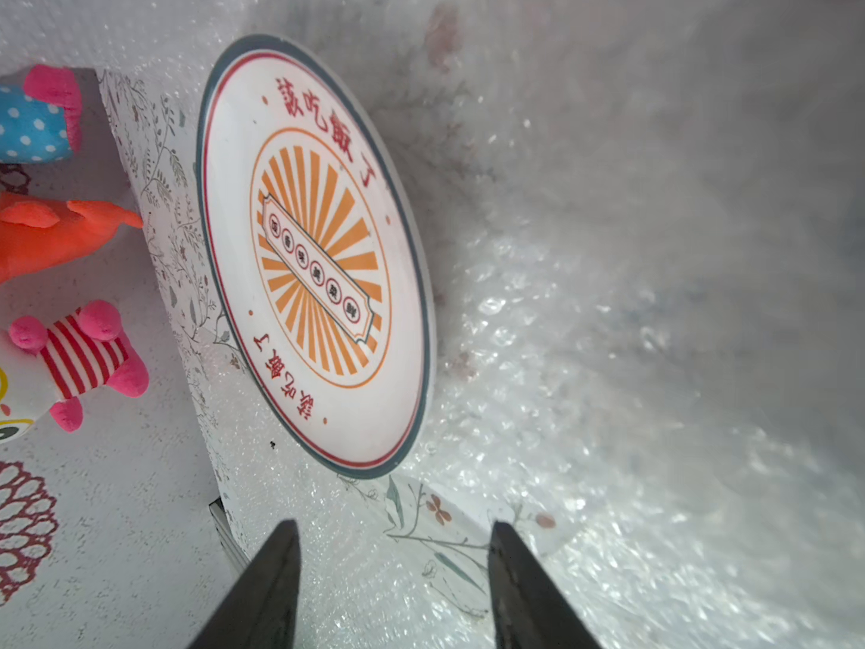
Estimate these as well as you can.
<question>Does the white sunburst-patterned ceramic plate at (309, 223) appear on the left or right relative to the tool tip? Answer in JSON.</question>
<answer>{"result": "left"}</answer>
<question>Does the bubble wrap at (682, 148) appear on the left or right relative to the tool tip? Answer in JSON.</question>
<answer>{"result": "right"}</answer>
